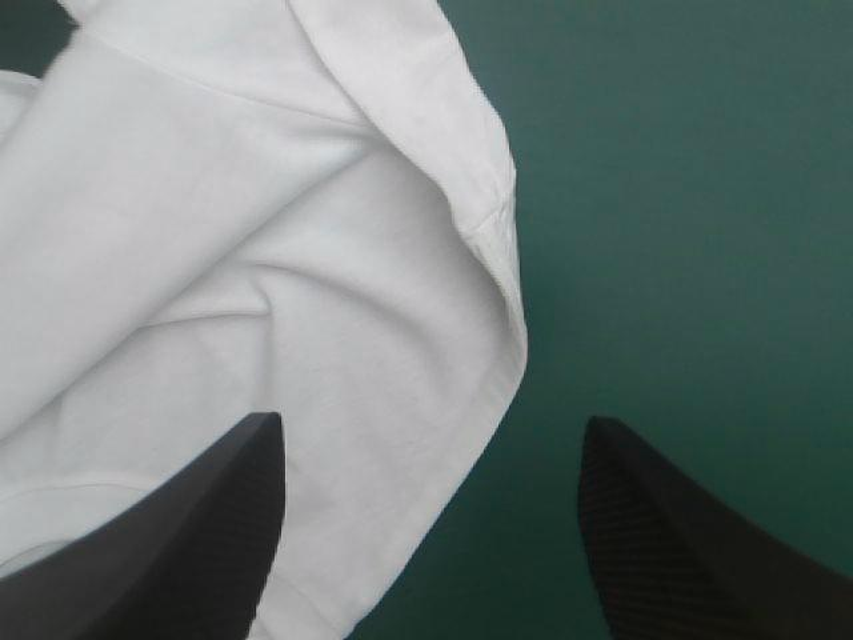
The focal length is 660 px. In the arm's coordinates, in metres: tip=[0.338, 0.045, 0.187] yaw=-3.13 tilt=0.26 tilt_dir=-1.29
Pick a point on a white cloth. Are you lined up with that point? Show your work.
White cloth: at (256, 192)
Spot straight below the gripper: (449, 346)
Gap right in the picture ≈ -0.067 m
Gap up in the picture ≈ 0.051 m
Picture right, in the arm's axes = (cos(yaw), sin(yaw)) = (cos(-3.13), sin(-3.13)) = (-1.000, -0.012)
Picture up, in the arm's axes = (-sin(yaw), cos(yaw)) = (0.012, -1.000)
Move = gap right × picture right + gap up × picture up = -0.067 × (-1.000, -0.012) + 0.051 × (0.012, -1.000) = (0.068, -0.050) m
Target = tip + move = (0.338, 0.045) + (0.068, -0.050) = (0.406, -0.005) m
Length of the move = √(0.068² + (-0.050)²) = 0.084 m
Lined up (within 0.02 m)? 0.084 ≥ 0.02, so no
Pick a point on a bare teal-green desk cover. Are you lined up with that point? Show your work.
Bare teal-green desk cover: at (680, 127)
Spot straight below the gripper: (449, 346)
Gap right in the picture ≈ 0.073 m
Gap up in the picture ≈ 0.075 m
Picture right, in the arm's axes = (cos(yaw), sin(yaw)) = (cos(-3.13), sin(-3.13)) = (-1.000, -0.012)
Picture up, in the arm's axes = (-sin(yaw), cos(yaw)) = (0.012, -1.000)
Move = gap right × picture right + gap up × picture up = 0.073 × (-1.000, -0.012) + 0.075 × (0.012, -1.000) = (-0.072, -0.076) m
Target = tip + move = (0.338, 0.045) + (-0.072, -0.076) = (0.266, -0.031) m
Length of the move = √((-0.072)² + (-0.076)²) = 0.105 m
Lined up (within 0.02 m)? 0.105 ≥ 0.02, so no
